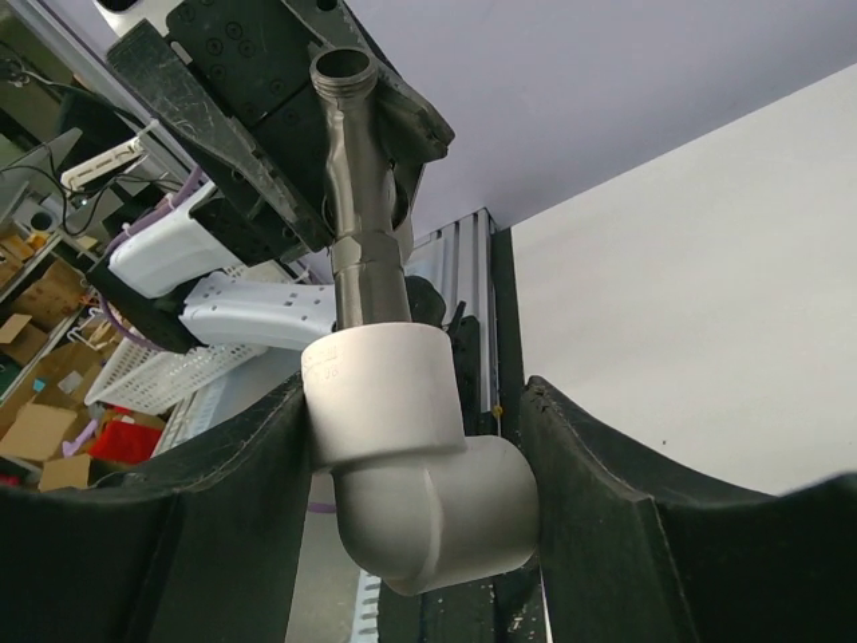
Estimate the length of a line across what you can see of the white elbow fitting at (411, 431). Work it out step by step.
Real size ≈ 5.9 cm
Endpoints: (376, 325), (462, 581)
Size in pixels = √((462 - 376)² + (581 - 325)²) = 270 px
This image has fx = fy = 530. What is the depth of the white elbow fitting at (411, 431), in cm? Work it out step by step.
Distance = focal length · real size / size in pixels = 530 · 5.9 / 270 = 11.6 cm
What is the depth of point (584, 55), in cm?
58.4
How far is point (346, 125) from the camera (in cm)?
15.0
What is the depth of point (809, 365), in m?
0.35
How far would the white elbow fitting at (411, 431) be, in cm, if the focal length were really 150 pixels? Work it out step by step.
Distance = focal length · real size / size in pixels = 150 · 5.9 / 270 = 3.3 cm
